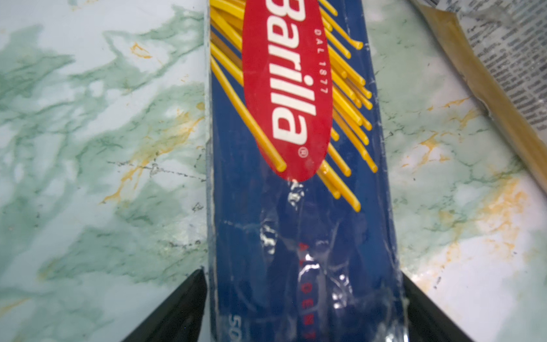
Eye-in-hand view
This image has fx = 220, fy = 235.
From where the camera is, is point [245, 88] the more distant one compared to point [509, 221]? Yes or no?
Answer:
No
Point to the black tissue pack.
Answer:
Can't see any black tissue pack
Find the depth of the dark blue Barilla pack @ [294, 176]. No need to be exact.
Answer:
Roughly 8 cm
